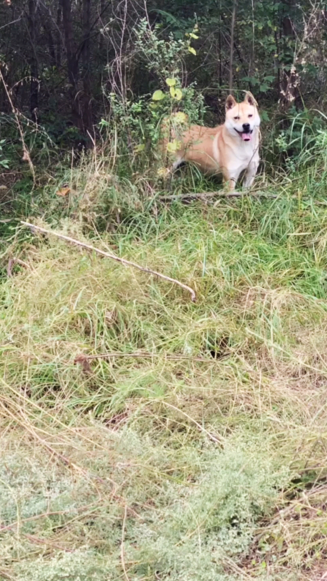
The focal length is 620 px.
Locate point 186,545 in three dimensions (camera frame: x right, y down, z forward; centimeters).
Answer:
(8, 89, 220)

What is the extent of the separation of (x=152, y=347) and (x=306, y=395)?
36.4 inches

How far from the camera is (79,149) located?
6447mm

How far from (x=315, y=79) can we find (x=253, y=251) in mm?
2610

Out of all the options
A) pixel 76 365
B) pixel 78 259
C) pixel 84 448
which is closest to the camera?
pixel 84 448

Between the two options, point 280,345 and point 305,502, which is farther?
point 280,345

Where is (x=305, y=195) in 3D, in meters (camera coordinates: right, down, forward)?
(1.09, -0.73, 4.75)

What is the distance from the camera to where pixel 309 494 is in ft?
8.07

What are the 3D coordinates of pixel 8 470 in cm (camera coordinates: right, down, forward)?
(-66, 76, 268)

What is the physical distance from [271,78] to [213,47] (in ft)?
3.20

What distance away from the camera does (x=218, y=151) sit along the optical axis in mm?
5165

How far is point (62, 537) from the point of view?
230 centimetres

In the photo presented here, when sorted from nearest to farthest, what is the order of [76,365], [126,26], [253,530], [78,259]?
[253,530] < [76,365] < [78,259] < [126,26]

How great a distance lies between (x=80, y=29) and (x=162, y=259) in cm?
383

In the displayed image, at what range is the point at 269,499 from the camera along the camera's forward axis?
95.1 inches

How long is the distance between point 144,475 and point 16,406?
903 mm

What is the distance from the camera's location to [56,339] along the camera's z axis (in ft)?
11.8

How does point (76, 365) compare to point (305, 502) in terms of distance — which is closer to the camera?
point (305, 502)

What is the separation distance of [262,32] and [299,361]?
3.89 m

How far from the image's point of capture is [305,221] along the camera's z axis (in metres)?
4.49

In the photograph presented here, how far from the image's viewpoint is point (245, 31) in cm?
580

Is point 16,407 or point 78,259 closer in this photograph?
point 16,407

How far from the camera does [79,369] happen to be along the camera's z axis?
3420 mm
